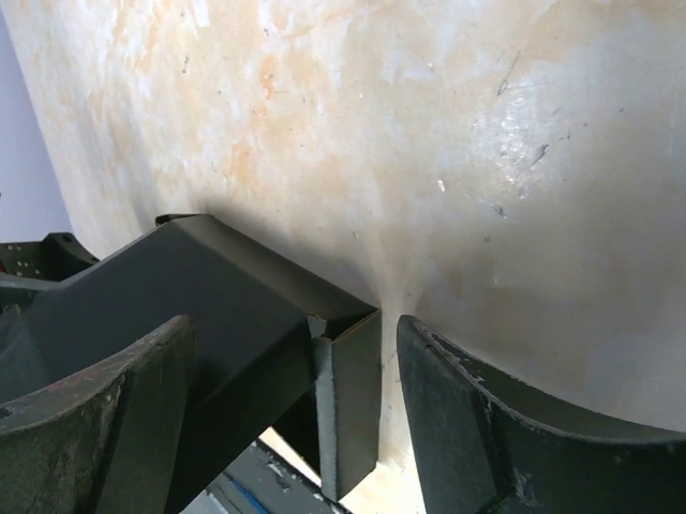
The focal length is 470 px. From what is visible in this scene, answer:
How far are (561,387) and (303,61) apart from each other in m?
0.126

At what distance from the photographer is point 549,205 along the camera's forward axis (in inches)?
4.30

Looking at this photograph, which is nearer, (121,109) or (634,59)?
(634,59)

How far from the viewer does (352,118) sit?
0.148 m

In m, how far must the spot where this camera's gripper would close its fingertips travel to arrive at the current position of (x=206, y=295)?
0.045

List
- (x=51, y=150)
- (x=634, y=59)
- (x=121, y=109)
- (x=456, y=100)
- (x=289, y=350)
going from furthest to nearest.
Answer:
(x=51, y=150) > (x=121, y=109) > (x=289, y=350) > (x=456, y=100) > (x=634, y=59)

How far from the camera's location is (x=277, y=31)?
163 mm

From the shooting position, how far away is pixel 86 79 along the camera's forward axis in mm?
366

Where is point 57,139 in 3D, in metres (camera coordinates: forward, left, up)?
(0.533, 0.346, 0.142)

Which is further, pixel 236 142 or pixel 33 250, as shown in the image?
pixel 33 250

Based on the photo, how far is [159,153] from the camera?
286 mm

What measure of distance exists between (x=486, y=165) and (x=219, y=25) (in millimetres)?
135

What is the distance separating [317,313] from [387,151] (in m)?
0.058

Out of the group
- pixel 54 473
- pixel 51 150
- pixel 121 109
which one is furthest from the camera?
pixel 51 150

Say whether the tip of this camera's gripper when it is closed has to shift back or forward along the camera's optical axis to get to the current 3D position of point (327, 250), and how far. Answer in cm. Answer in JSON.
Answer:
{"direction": "forward", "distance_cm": 3.2}

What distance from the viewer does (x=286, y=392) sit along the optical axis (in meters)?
0.154

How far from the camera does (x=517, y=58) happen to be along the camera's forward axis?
0.104 meters

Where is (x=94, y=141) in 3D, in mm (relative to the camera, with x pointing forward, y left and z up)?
(401, 224, 104)

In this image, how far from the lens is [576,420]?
7.3 centimetres

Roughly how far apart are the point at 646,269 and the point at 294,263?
131 millimetres

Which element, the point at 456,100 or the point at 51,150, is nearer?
the point at 456,100

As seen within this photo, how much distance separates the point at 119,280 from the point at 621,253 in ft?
0.592

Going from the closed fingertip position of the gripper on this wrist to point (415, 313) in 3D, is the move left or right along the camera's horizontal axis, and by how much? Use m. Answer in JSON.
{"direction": "right", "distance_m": 0.039}

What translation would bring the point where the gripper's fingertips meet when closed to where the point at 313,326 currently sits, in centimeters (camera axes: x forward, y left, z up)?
(0.8, -0.5, -0.2)

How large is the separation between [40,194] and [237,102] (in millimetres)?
596

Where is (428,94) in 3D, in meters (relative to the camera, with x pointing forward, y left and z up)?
(0.124, -0.022, 0.043)

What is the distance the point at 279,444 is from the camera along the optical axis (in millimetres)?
277
